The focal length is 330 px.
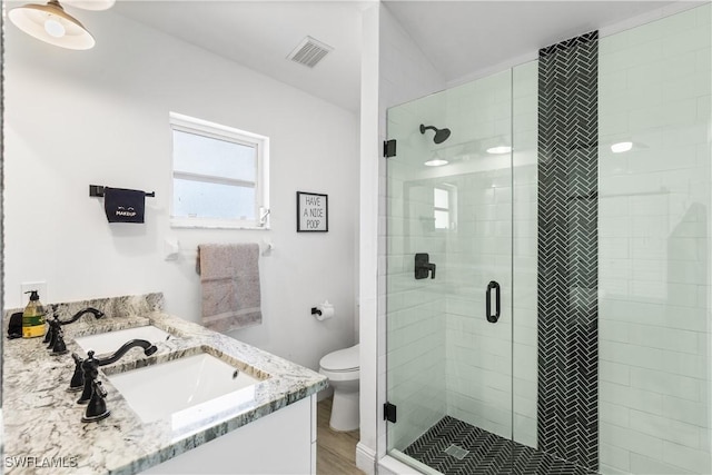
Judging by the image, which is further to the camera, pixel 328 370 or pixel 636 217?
pixel 328 370

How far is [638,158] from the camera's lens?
167cm

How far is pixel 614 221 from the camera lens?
175cm

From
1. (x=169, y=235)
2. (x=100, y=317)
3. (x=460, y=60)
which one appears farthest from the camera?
(x=460, y=60)

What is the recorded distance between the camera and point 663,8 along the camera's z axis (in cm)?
174

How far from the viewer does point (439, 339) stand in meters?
2.22

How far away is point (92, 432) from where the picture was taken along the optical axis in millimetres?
681

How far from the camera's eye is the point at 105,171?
1.66 m

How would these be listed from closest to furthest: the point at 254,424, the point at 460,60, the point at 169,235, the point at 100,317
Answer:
1. the point at 254,424
2. the point at 100,317
3. the point at 169,235
4. the point at 460,60

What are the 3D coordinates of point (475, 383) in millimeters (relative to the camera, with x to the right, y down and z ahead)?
(784, 955, 2195)

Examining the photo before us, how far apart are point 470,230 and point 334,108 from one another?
5.10 feet

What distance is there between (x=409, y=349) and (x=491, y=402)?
2.20 feet

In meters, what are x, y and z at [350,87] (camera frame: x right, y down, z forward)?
(-0.04, -1.14, 2.54)

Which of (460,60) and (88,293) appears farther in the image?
(460,60)

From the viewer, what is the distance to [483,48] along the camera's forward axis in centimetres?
214

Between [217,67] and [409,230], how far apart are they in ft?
5.15

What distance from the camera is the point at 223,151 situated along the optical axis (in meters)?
2.21

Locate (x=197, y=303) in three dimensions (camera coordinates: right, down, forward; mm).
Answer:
(-941, 389, 1987)

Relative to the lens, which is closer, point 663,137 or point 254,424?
point 254,424

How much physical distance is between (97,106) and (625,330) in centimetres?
289

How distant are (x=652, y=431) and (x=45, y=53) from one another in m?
3.37

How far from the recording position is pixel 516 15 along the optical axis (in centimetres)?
183

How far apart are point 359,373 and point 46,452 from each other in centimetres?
157
